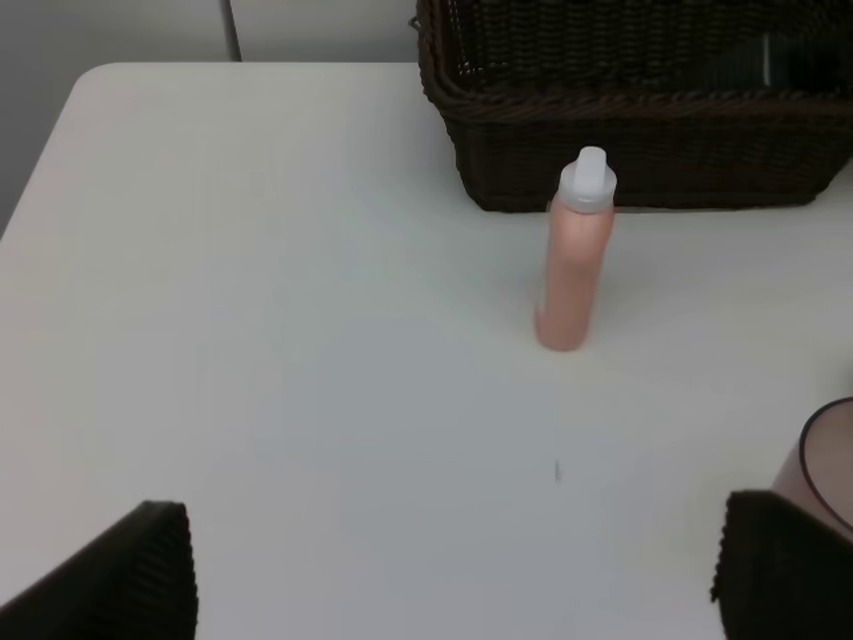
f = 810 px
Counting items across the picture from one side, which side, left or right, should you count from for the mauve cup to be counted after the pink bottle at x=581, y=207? left
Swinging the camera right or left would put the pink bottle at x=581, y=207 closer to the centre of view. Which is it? right
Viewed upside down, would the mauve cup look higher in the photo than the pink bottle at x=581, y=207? yes
